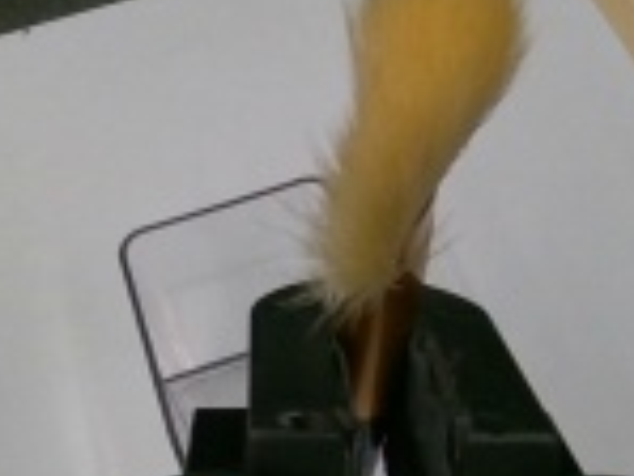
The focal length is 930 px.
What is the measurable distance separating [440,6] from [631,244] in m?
0.306

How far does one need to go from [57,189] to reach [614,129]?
233mm

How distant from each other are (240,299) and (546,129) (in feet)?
0.595

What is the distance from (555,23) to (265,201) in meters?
0.221

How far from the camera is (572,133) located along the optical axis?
0.392m

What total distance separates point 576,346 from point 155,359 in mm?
173

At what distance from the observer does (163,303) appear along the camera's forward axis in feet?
0.839

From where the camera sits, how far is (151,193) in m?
0.383

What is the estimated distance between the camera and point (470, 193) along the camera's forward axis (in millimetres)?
378

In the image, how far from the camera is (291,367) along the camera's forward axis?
8.8 cm

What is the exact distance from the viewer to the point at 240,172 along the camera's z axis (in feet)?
1.271

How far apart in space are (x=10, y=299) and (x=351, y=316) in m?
0.292

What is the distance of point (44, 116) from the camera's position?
40.6cm

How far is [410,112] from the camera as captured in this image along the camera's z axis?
8.0 centimetres

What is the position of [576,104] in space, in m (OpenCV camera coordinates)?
(0.109, -0.056, 0.399)

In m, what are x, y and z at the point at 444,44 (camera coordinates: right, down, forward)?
(0.010, -0.016, 0.078)

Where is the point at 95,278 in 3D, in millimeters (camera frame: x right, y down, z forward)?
(-88, 16, 363)

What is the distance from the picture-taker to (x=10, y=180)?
38.8cm
